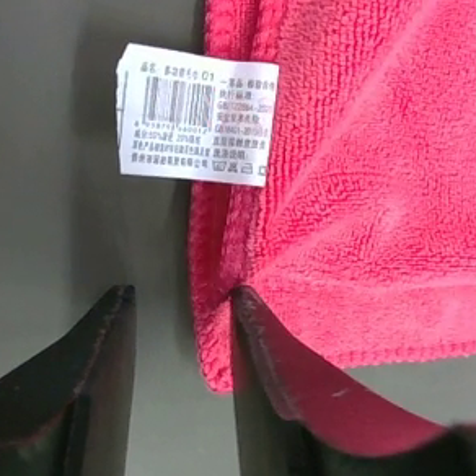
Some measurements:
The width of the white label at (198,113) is 33 millimeters.
